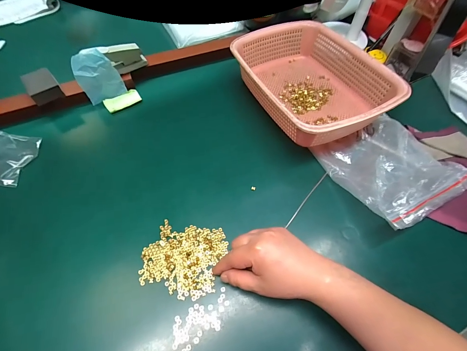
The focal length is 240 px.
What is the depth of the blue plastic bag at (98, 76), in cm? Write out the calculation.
Opposite edges: (81, 50), (110, 98)
True size ~ 10.8 cm
Size in the image = sqrt((110 - 81)**2 + (98 - 50)**2) = 56 px
Distance = focal length * true size / size in the image = 240 * 10.8 / 56 = 46.3 cm
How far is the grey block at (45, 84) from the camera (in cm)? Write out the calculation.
Opposite edges: (34, 70), (50, 102)
True size ~ 6.8 cm
Size in the image = sqrt((50 - 34)**2 + (102 - 70)**2) = 36 px
Distance = focal length * true size / size in the image = 240 * 6.8 / 36 = 45.3 cm
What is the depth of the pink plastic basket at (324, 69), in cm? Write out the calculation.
Opposite edges: (285, 22), (356, 132)
True size ~ 24.4 cm
Size in the image = sqrt((356 - 285)**2 + (132 - 22)**2) = 131 px
Distance = focal length * true size / size in the image = 240 * 24.4 / 131 = 44.7 cm
